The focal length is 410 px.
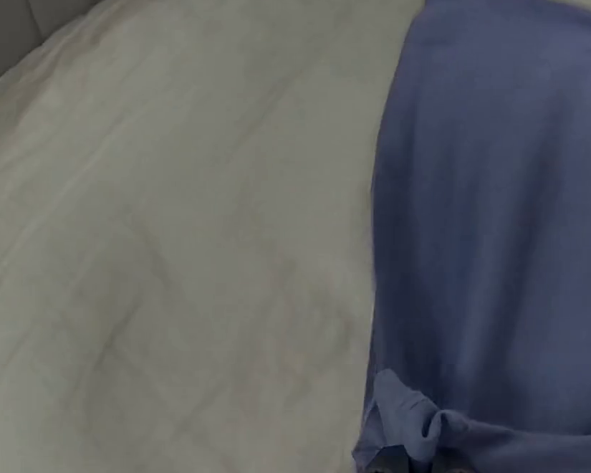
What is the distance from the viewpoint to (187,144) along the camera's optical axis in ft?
0.834

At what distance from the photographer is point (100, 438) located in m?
0.144

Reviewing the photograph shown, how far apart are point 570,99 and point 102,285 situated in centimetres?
30.0

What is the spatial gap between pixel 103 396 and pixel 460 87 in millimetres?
264

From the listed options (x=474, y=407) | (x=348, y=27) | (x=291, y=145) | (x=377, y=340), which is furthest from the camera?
(x=348, y=27)

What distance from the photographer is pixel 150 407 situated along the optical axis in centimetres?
14.9

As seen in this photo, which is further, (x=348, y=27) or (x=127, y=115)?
(x=348, y=27)

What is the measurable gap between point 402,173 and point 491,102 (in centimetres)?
8.8

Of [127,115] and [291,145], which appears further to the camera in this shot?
[127,115]

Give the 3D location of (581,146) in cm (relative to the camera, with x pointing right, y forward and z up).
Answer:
(16.0, 19.0, 5.7)

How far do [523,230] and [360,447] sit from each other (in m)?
0.119

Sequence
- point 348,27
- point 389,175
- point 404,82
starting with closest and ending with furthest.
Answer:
point 389,175, point 404,82, point 348,27

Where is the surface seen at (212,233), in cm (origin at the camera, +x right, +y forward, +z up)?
(-4.1, 19.9, 0.2)

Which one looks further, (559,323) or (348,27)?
(348,27)

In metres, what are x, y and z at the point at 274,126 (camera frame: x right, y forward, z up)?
(-0.015, 0.247, 0.067)

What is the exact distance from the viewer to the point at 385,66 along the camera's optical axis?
27.6cm

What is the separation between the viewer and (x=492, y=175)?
18.7 centimetres

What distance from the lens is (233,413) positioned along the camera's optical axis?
140mm

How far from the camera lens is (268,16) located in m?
0.383

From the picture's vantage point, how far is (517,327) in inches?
5.39

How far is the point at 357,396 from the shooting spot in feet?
0.442

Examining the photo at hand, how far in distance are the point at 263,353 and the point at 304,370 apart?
0.058 ft

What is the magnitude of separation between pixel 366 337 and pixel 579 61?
0.283m
